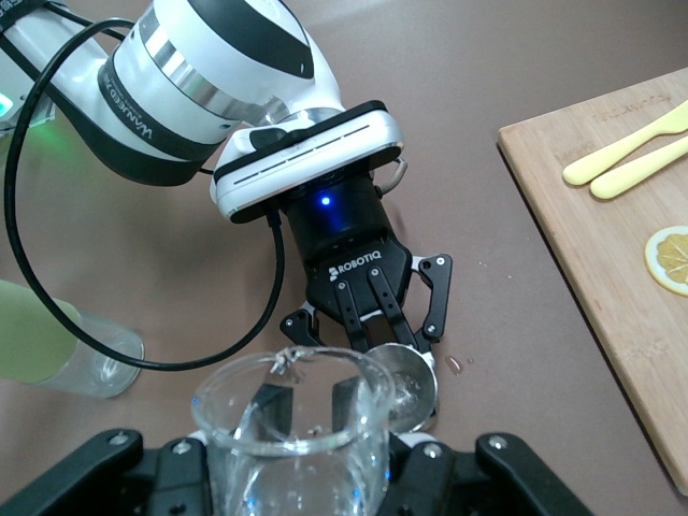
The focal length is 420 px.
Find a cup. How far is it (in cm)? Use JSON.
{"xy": [292, 419], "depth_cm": 14.3}
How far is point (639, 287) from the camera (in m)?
0.319
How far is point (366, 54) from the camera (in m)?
0.537
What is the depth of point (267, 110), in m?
0.281
